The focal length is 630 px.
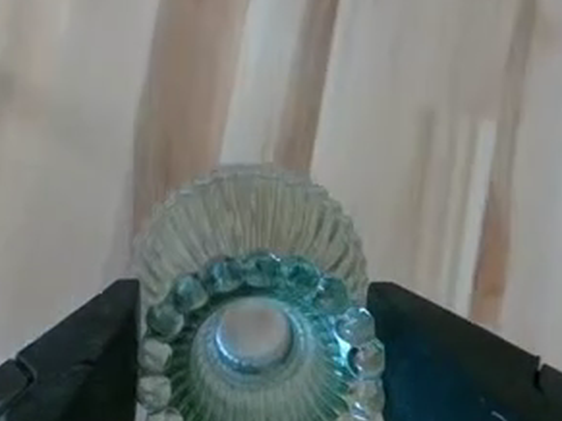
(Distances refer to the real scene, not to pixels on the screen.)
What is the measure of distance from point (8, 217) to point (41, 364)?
24.7cm

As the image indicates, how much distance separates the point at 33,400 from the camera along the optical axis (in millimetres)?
63

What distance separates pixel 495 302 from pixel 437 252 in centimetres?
3.8

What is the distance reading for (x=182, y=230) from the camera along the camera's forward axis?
103 mm

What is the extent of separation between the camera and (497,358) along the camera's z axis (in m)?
0.08

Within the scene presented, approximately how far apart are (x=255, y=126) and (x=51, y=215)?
111 millimetres

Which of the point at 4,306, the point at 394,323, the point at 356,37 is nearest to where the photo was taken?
the point at 394,323

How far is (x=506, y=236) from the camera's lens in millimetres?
327

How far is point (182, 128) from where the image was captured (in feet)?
1.01

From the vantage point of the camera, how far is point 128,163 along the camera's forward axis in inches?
11.96

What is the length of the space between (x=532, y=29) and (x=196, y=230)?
288mm

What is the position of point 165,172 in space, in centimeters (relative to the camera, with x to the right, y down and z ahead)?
(-5.8, -1.9, 30.6)

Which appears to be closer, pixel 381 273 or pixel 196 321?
pixel 196 321

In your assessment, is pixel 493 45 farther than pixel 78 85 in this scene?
Yes

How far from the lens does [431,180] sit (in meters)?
0.32

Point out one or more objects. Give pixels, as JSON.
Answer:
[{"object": "clear ribbed glass candle holder", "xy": [252, 306]}]

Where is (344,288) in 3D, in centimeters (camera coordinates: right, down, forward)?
(1.0, 1.2, 10.0)

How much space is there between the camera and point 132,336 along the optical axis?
9.2 centimetres
